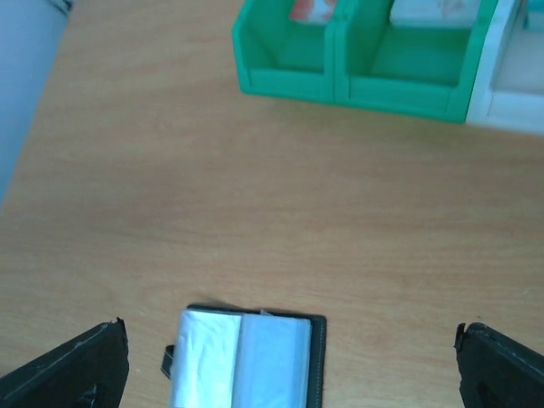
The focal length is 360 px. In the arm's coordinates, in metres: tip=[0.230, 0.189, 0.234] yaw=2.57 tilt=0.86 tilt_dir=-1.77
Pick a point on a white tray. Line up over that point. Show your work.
White tray: pixel (528, 79)
Spot straight below the gripper: (401, 339)
Gap right in the picture ≈ 0.131 m
Gap up in the picture ≈ 0.216 m
Picture right, in the arm's axes = (cos(yaw), sin(yaw)) = (cos(2.57), sin(2.57)) = (-0.841, 0.541)
Picture up, in the arm's axes = (-sin(yaw), cos(yaw)) = (-0.541, -0.841)
Move = gap right × picture right + gap up × picture up = 0.131 × (-0.841, 0.541) + 0.216 × (-0.541, -0.841) = (-0.227, -0.111) m
New position = tip + move = (0.230, 0.189) + (-0.227, -0.111) = (0.003, 0.078) m
Length of the move = √((-0.227)² + (-0.111)²) = 0.253 m
Already lined up (within 0.02 m)? 0.253 ≥ 0.02, so no
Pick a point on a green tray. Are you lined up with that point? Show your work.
Green tray: pixel (355, 61)
Spot straight below the gripper: (401, 339)
Gap right in the picture ≈ -0.013 m
Gap up in the picture ≈ 0.252 m
Picture right, in the arm's axes = (cos(yaw), sin(yaw)) = (cos(2.57), sin(2.57)) = (-0.841, 0.541)
Picture up, in the arm's axes = (-sin(yaw), cos(yaw)) = (-0.541, -0.841)
Move = gap right × picture right + gap up × picture up = -0.013 × (-0.841, 0.541) + 0.252 × (-0.541, -0.841) = (-0.125, -0.219) m
New position = tip + move = (0.230, 0.189) + (-0.125, -0.219) = (0.105, -0.030) m
Length of the move = √((-0.125)² + (-0.219)²) = 0.252 m
Lined up (within 0.02 m)? 0.252 ≥ 0.02, so no
